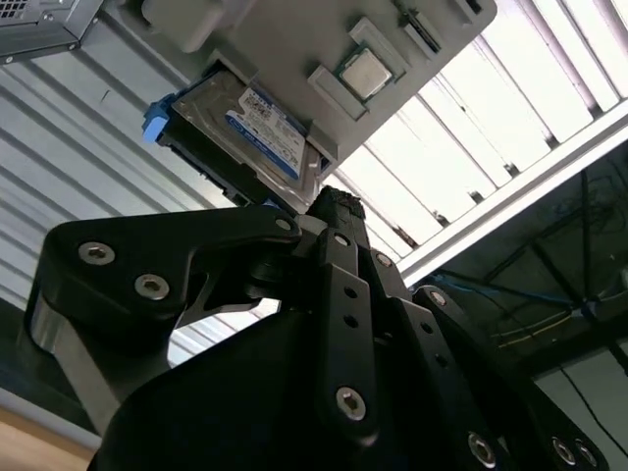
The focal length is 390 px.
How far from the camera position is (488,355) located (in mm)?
101

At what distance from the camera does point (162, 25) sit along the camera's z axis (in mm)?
182

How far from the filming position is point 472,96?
1.093 ft

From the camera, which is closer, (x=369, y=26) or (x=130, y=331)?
(x=130, y=331)

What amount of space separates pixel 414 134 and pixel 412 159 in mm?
23

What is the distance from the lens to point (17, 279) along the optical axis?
467mm

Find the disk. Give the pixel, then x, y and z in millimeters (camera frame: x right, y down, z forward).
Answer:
(250, 123), at (-40, -72, 255)

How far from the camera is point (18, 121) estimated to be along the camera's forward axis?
1.186 feet

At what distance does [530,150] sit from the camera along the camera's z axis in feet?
1.17

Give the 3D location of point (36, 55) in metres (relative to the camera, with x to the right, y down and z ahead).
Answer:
(-0.196, -0.127, 0.275)

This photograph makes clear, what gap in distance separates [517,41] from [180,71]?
0.913ft

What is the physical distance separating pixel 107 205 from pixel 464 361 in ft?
1.32

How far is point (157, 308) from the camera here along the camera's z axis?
0.07 metres

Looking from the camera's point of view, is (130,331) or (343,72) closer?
(130,331)

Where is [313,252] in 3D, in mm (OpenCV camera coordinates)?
(0, 6, 116)

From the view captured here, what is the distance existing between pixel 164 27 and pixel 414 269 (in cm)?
33.9

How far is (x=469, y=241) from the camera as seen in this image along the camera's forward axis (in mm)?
408

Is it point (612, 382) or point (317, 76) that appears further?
point (612, 382)
